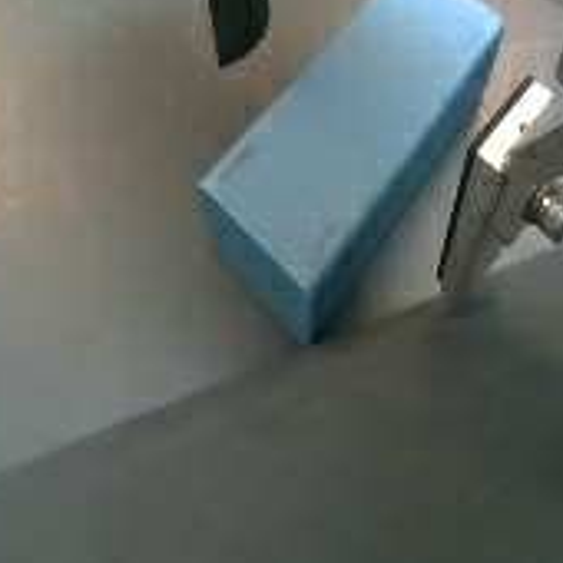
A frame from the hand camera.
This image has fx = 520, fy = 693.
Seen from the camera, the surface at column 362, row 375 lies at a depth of 0.119 m.
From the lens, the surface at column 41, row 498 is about 0.115 m away.
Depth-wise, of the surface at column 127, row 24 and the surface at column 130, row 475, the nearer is the surface at column 130, row 475.
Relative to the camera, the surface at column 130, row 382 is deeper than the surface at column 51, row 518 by 0.042 m.
